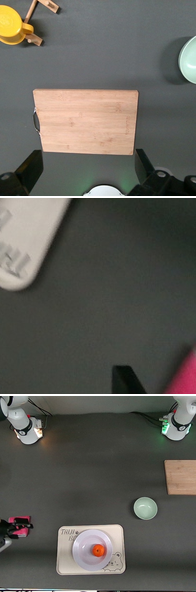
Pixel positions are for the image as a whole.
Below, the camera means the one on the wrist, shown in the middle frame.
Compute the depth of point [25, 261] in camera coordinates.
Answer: 43.9 centimeters
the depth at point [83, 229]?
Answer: 42.4 centimeters
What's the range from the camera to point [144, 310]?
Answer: 42.9 centimeters
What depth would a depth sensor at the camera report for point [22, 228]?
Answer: 43.3 centimeters
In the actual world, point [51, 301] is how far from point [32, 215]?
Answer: 10.4 centimeters
